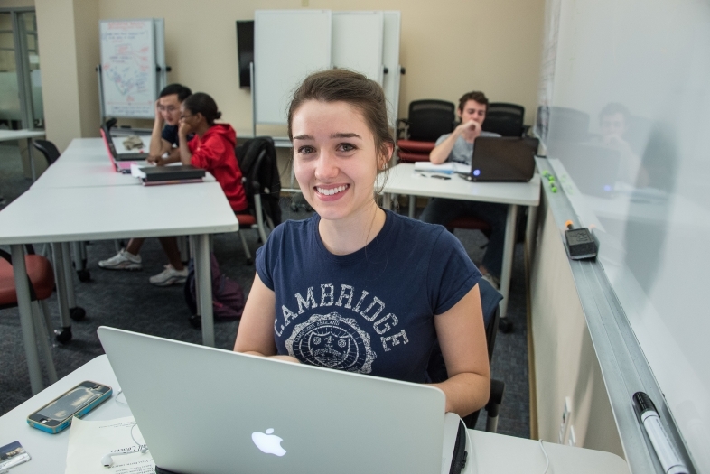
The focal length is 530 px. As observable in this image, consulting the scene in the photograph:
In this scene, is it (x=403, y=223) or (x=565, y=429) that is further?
(x=565, y=429)

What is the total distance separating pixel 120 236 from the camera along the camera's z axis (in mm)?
1895

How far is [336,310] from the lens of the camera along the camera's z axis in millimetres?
1046

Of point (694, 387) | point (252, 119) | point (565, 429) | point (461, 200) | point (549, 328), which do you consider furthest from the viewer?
point (252, 119)

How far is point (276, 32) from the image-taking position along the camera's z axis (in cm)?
538

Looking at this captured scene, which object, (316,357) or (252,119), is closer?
(316,357)

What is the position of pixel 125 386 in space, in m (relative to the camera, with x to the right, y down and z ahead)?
(-0.30, 0.19, 0.69)

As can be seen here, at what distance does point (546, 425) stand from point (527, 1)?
15.7 feet

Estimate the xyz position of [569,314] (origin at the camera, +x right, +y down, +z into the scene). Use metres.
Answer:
(0.60, 0.22, 1.48)

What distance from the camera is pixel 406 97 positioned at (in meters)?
5.81

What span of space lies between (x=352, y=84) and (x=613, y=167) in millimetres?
596

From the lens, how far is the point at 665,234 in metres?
0.76

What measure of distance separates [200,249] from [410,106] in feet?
12.7

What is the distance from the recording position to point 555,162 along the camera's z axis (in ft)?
8.70

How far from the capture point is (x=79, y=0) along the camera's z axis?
5.85 metres

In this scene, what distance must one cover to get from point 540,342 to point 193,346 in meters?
1.86

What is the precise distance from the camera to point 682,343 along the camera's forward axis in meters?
0.65

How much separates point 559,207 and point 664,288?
4.11ft

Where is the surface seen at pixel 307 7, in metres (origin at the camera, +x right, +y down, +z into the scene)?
(-0.52, -2.53, 5.86)

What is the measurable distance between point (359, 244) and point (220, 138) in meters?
2.30

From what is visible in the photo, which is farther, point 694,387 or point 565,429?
point 565,429

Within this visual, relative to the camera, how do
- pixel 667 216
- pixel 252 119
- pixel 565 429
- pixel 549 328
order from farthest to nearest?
1. pixel 252 119
2. pixel 549 328
3. pixel 565 429
4. pixel 667 216

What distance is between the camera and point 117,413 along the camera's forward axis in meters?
0.94
